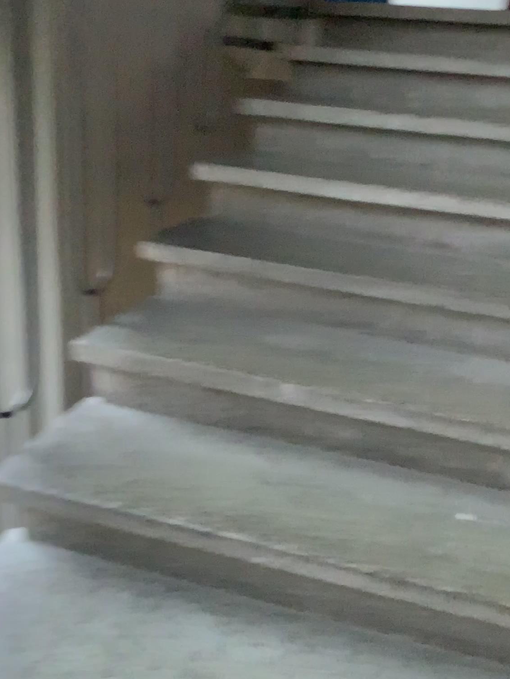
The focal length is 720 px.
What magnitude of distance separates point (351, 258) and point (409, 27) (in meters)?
1.27

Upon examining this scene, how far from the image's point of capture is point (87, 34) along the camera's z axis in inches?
83.2

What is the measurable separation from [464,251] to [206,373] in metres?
0.79

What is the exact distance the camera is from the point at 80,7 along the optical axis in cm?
206

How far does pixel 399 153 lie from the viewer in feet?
7.07

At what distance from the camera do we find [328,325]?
1753 millimetres

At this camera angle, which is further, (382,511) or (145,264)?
(145,264)

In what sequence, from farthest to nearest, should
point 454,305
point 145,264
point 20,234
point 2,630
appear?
1. point 145,264
2. point 20,234
3. point 454,305
4. point 2,630

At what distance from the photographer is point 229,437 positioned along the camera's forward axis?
1582mm

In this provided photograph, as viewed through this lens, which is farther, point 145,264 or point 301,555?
point 145,264

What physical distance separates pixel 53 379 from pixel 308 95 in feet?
4.03

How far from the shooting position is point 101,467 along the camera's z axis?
1447mm

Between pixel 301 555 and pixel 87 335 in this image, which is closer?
pixel 301 555

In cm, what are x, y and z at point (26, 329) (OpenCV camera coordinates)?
(-66, -3, 208)

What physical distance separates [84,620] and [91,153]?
1452 mm

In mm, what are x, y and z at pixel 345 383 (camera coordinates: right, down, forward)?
(190, 92, 1510)

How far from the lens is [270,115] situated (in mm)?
2263

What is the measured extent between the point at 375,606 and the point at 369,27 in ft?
7.05

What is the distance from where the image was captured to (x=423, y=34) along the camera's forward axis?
260 cm

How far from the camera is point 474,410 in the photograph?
4.64ft

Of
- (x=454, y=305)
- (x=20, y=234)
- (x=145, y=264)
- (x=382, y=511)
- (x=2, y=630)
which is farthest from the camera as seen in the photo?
(x=145, y=264)

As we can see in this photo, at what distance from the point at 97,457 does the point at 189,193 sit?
1479 mm

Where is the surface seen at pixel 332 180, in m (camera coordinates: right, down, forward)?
(0.22, -0.45, 2.00)
